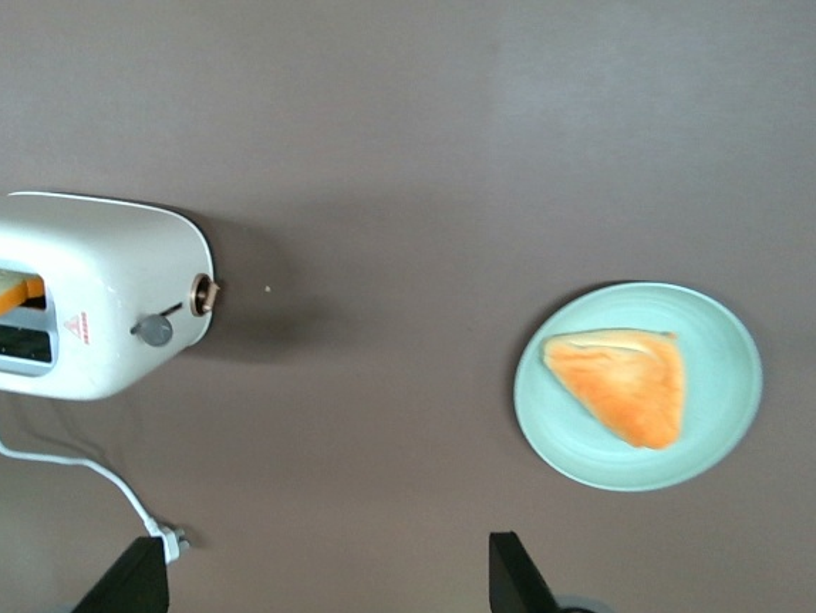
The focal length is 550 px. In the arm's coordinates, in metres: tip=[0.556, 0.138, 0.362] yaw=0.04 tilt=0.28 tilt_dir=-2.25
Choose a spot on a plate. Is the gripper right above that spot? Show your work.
Plate: at (722, 363)
Spot straight below the gripper: (430, 269)
Offset right in the picture ≈ 0.252 m
Offset up in the picture ≈ -0.075 m
Picture right, in the arm's axes = (cos(yaw), sin(yaw)) = (cos(0.04), sin(0.04)) = (0.999, 0.040)
Picture up, in the arm's axes = (-sin(yaw), cos(yaw)) = (-0.040, 0.999)
Move = offset right × picture right + offset up × picture up = 0.252 × (0.999, 0.040) + (-0.075) × (-0.040, 0.999) = (0.255, -0.065) m
Goal = tip + move = (0.556, 0.138) + (0.255, -0.065) = (0.811, 0.073) m
Distance to move = √(0.255² + (-0.065)²) = 0.263 m
Lined up (within 0.02 m)? 0.263 ≥ 0.02, so no
